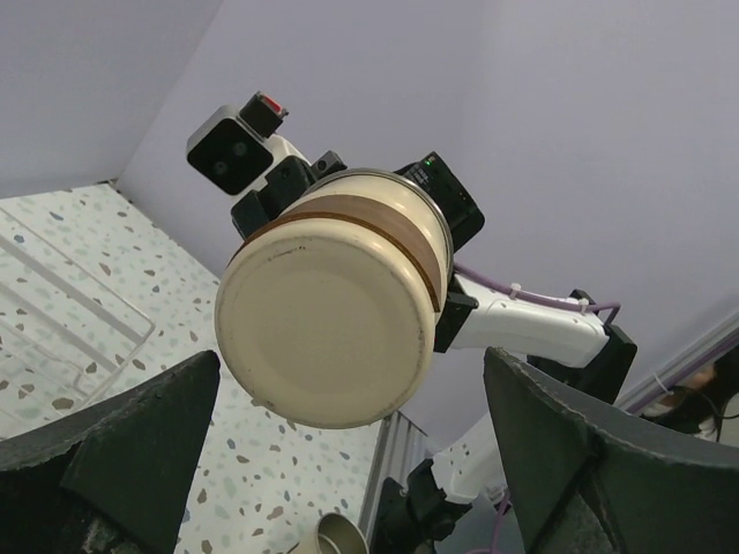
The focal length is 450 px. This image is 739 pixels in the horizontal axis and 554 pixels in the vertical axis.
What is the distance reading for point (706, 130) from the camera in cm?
69.3

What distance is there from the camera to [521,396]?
111mm

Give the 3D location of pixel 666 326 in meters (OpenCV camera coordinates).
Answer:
(0.519, 0.081, 0.798)

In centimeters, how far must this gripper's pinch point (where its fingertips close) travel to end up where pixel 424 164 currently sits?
21.8

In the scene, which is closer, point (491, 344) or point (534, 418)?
point (534, 418)

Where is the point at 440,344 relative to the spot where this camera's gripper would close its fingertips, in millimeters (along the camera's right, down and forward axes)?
(63, 31, 241)

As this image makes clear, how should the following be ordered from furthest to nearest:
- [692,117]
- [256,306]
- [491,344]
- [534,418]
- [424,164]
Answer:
1. [692,117]
2. [491,344]
3. [424,164]
4. [256,306]
5. [534,418]

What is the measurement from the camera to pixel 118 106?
2.439 ft

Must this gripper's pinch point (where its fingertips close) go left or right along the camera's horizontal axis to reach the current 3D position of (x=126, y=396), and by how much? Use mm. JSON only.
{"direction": "left", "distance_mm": 49}

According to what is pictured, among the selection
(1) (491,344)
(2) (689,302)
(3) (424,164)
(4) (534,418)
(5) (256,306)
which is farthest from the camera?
(2) (689,302)

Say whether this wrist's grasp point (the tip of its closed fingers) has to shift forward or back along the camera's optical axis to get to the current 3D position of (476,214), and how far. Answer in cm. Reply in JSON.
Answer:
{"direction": "forward", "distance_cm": 19.4}

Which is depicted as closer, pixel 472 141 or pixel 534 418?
pixel 534 418

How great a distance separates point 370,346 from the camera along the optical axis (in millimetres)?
125

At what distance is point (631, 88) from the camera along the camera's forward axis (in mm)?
695

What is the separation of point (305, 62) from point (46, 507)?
2.715 ft

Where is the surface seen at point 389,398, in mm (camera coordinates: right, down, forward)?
(4, 34, 130)

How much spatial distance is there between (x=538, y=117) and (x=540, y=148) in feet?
0.164

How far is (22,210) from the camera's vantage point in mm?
658

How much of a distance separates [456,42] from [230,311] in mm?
735

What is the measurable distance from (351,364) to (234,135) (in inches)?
8.01

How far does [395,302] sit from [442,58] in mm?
726

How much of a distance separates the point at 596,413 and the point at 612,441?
0.053 ft

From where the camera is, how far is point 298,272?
12.0 centimetres

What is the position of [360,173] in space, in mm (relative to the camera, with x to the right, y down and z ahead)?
(-7, -43, 182)

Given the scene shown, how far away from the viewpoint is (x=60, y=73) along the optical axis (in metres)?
0.600

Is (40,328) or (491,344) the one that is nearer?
(491,344)

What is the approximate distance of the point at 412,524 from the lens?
64.0 cm
